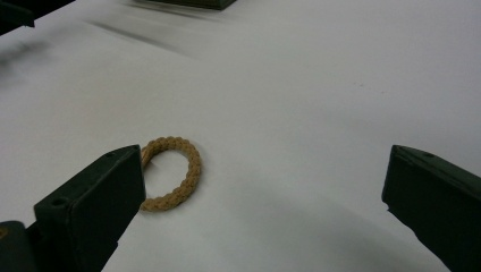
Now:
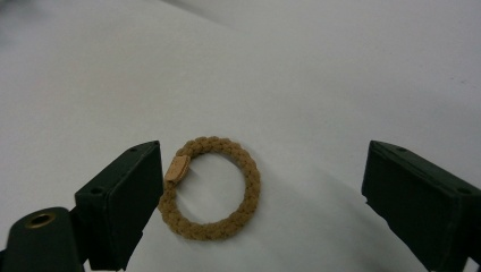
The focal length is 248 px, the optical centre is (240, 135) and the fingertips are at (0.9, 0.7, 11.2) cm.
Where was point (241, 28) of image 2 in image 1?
[204, 59]
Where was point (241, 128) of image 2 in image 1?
[194, 131]
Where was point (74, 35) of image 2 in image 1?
[73, 73]
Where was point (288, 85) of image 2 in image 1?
[234, 97]
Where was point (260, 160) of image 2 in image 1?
[204, 151]
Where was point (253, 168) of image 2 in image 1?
[196, 156]
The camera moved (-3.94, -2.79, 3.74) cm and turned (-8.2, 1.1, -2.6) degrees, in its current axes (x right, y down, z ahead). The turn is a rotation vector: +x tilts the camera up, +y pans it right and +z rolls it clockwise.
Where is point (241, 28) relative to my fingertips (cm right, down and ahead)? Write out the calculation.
Same point in image 1: (204, 59)
Lens distortion: small
Without the rotation = (204, 59) rotated by (8.2, -1.1, 2.6) degrees = (201, 16)
Disparity in x = 201 - 241 = -40 px
Pixels from centre = 201 - 240 = -39 px
Depth = (focal length * move right - pixels from centre * move ahead) / disparity = (248 * (-3.94) - (-39) * 3.74) / (-40) = (-977.12 - (-145.86)) / (-40) = -831.26 / (-40) = 20.8 cm
Right of the camera = (x - centre x) * depth / focal length = (241 - 240) * 20.8 / 248 = 0.1 cm
Down from the camera = (y - centre y) * depth / focal length = (28 - 135) * 20.8 / 248 = -9.0 cm
Offset = (right, down, depth) - fingertips = (0.1, -9.0, 20.8) - (0.9, 0.7, 11.2) = (-0.8, -9.7, 9.6) cm
Between the fingers? no
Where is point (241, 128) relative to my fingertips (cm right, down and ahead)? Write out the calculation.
Same point in image 1: (194, 131)
Lens distortion: small
Without the rotation = (194, 131) rotated by (8.2, -1.1, 2.6) degrees = (189, 93)
Disparity in x = 189 - 241 = -52 px
Pixels from centre = 189 - 240 = -51 px
Depth = (focal length * move right - pixels from centre * move ahead) / disparity = (248 * (-3.94) - (-51) * 3.74) / (-52) = (-977.12 - (-190.74)) / (-52) = -786.38 / (-52) = 15.1 cm
Right of the camera = (x - centre x) * depth / focal length = (241 - 240) * 15.1 / 248 = 0.1 cm
Down from the camera = (y - centre y) * depth / focal length = (128 - 135) * 15.1 / 248 = -0.4 cm
Offset = (right, down, depth) - fingertips = (0.1, -0.4, 15.1) - (0.9, 0.7, 11.2) = (-0.8, -1.1, 3.9) cm
Between the fingers? no
